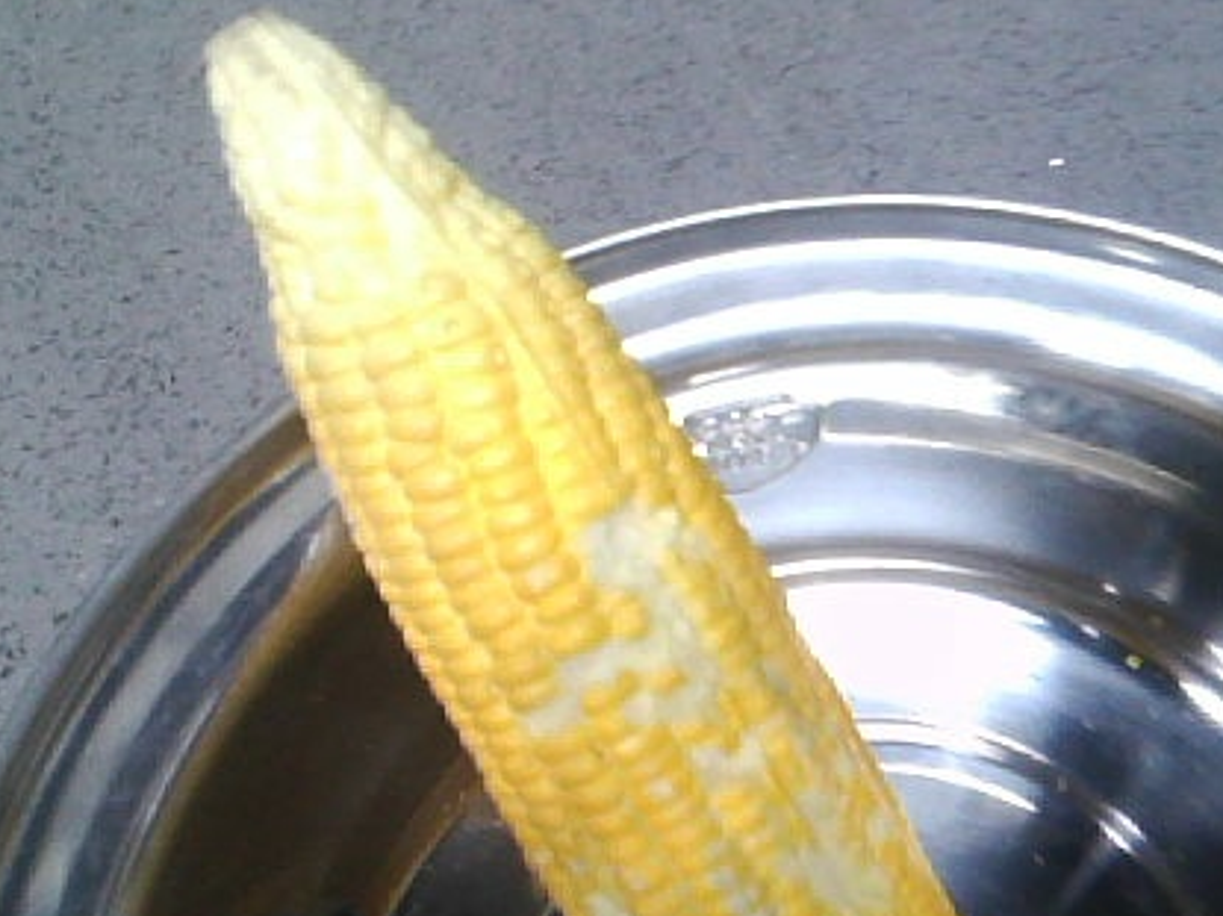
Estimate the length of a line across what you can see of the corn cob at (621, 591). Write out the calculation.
Real size ≈ 4.4 cm
Edge pixels: (441, 693), (738, 526)
Size in the image = √((738 - 441)² + (693 - 526)²) = 341 px
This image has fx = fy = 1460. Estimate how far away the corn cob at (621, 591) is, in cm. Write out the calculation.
Depth = focal length × real size / size in the image = 1460 × 4.4 / 341 = 18.8 cm
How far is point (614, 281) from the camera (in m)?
0.223
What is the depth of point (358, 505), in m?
0.177
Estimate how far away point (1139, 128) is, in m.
0.404
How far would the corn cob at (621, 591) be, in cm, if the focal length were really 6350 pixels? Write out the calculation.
Depth = focal length × real size / size in the image = 6350 × 4.4 / 341 = 81.9 cm
